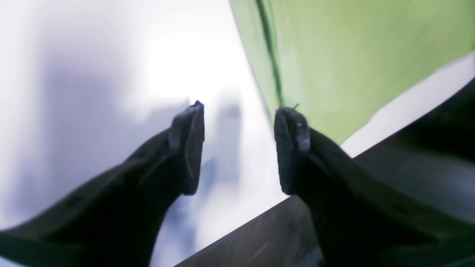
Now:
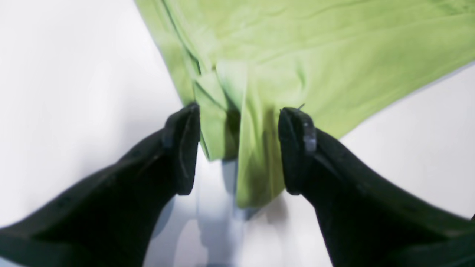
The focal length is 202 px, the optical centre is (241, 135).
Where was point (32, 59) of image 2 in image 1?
out of view
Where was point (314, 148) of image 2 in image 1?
on the gripper
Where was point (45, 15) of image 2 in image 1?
out of view
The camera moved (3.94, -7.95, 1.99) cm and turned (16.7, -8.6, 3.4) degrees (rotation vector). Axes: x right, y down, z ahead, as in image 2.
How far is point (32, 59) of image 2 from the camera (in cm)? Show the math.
Match in image 1: out of view, so can't triangulate
Depth by eye ≈ 13.9 cm
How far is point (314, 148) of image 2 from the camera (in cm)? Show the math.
Match in image 1: it moves with the camera, so can't triangulate
Depth by eye ≈ 7.8 cm
